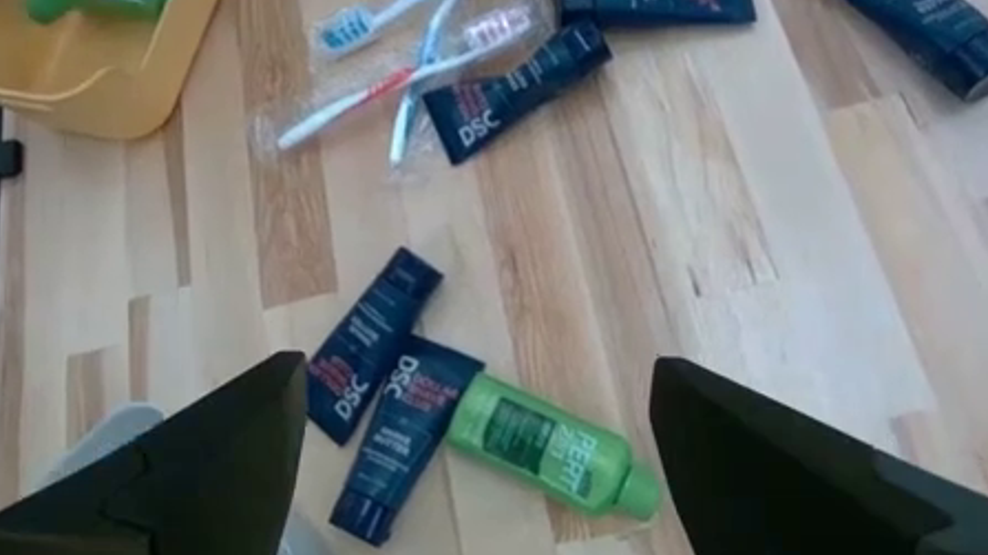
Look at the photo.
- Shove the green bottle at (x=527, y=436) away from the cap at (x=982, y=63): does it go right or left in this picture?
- Left
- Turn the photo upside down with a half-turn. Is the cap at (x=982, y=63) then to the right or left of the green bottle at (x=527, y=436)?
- Left
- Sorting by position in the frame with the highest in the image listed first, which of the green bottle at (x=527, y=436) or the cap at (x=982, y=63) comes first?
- The cap
